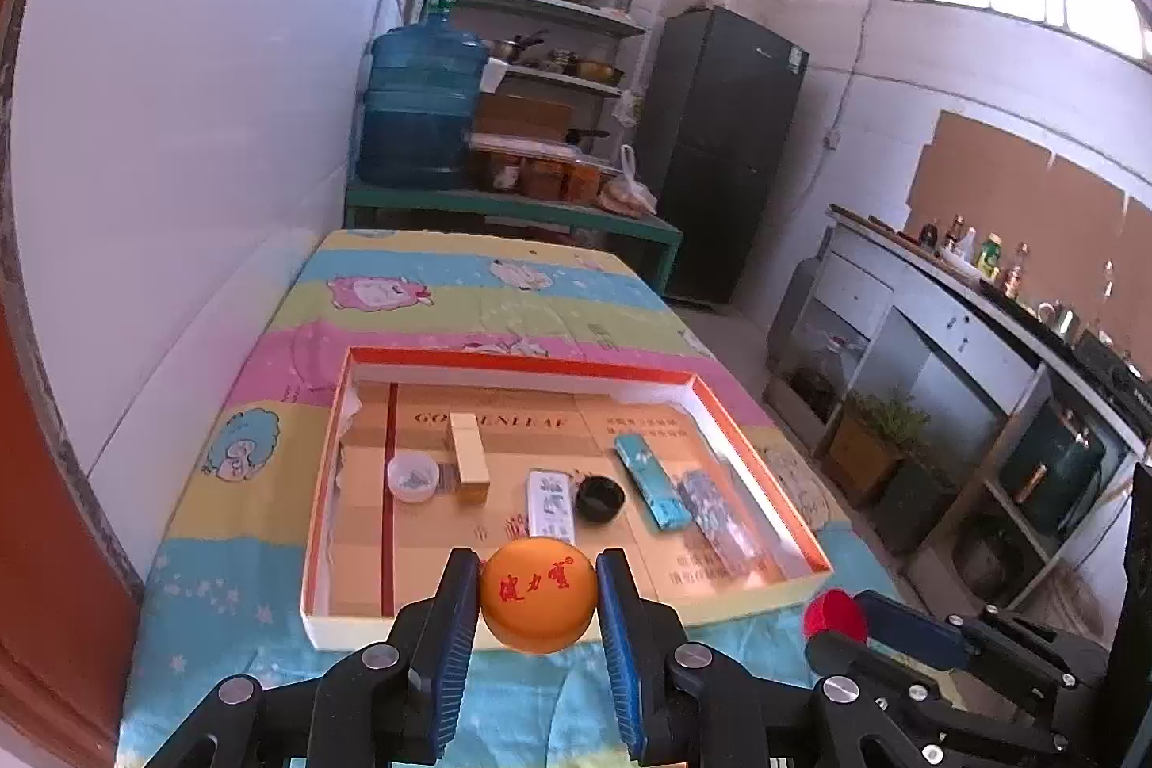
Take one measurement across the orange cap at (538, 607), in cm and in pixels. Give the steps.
Physical size ≈ 3.0 cm
Edges: (538, 536), (538, 655)
Size in pixels = 655 − 536 = 119 px
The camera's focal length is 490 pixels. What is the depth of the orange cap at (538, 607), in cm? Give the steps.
Distance = focal length × physical size / size in pixels = 490 × 3.0 / 119 = 12.4 cm
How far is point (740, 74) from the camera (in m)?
1.548
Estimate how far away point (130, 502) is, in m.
0.182
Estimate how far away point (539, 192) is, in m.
1.077
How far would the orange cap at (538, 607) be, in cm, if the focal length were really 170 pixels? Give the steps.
Distance = focal length × physical size / size in pixels = 170 × 3.0 / 119 = 4.3 cm
